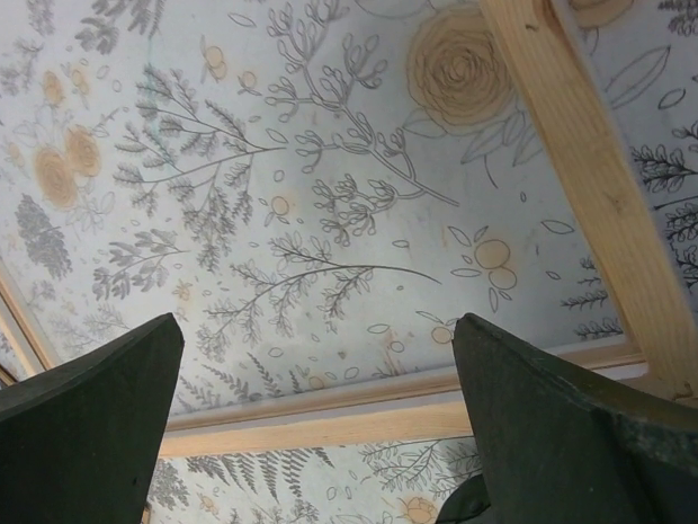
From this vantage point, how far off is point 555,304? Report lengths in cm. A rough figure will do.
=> 18 cm
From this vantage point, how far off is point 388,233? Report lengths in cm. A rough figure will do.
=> 20 cm
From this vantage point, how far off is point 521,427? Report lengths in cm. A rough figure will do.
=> 10 cm
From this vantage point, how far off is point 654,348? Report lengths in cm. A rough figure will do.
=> 15 cm
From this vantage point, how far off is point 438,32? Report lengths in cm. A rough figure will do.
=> 16 cm
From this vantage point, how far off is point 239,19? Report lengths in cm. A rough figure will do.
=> 19 cm
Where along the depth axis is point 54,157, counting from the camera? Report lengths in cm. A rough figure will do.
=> 29 cm
